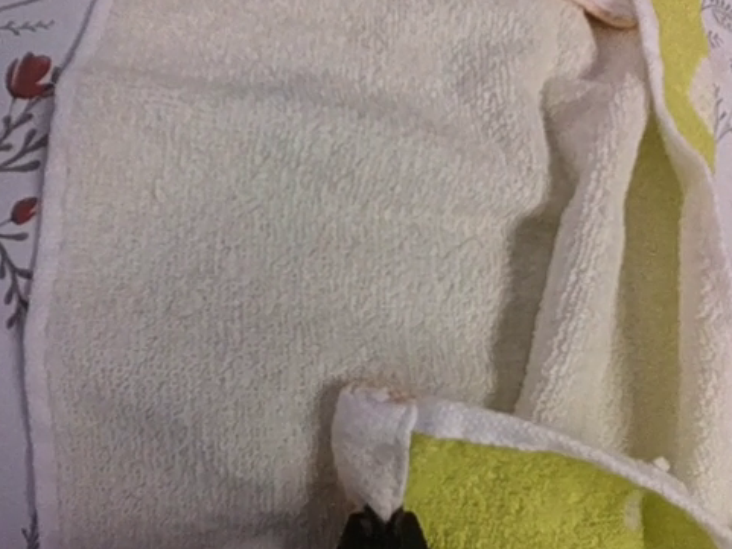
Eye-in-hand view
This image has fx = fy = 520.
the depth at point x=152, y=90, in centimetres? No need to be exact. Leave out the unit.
10
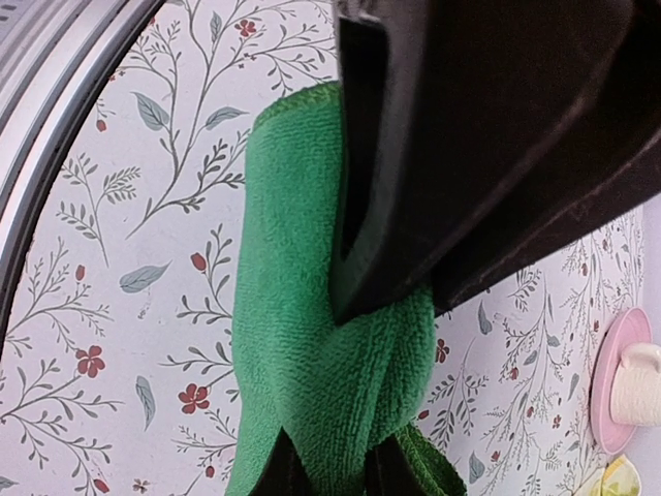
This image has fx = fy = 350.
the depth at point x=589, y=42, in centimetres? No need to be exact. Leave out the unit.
2
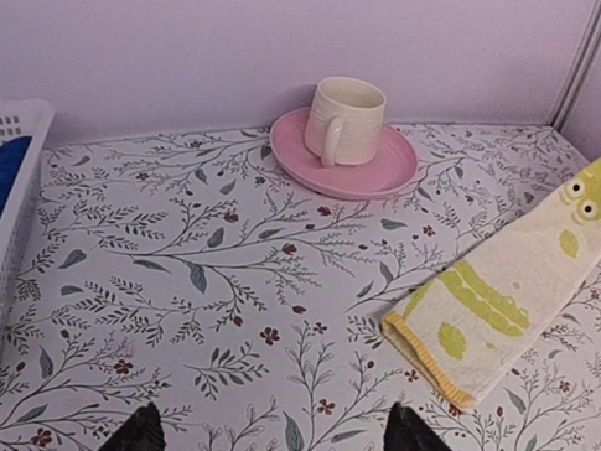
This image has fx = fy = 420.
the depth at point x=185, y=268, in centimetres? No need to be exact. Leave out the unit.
39
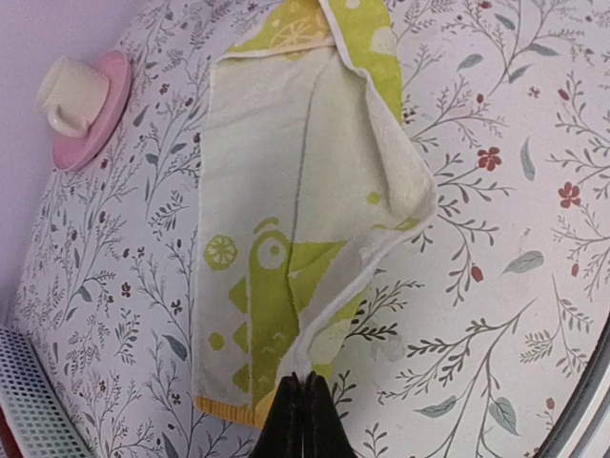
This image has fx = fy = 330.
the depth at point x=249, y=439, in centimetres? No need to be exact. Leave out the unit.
22
